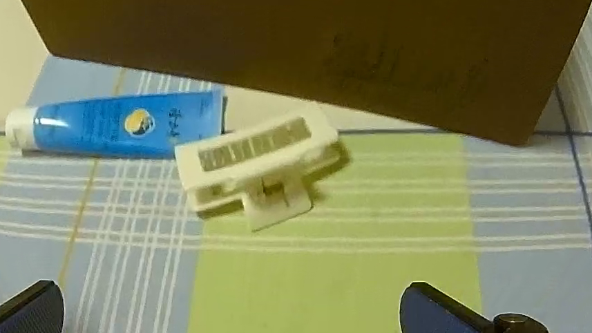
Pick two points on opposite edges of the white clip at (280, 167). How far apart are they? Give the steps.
Actual span ~ 8.7 cm
Endpoints: (187, 197), (340, 149)
Span in the image = sqrt((340 - 187)**2 + (197 - 149)**2) = 160 px
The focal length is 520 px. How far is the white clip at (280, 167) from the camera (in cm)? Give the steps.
Distance from the camera = focal length * actual span / span in the image = 520 * 8.7 / 160 = 28.3 cm
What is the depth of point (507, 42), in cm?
21.8
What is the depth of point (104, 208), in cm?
29.8
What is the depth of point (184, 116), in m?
0.317
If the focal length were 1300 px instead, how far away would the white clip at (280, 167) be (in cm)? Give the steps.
Distance from the camera = focal length * actual span / span in the image = 1300 * 8.7 / 160 = 70.7 cm
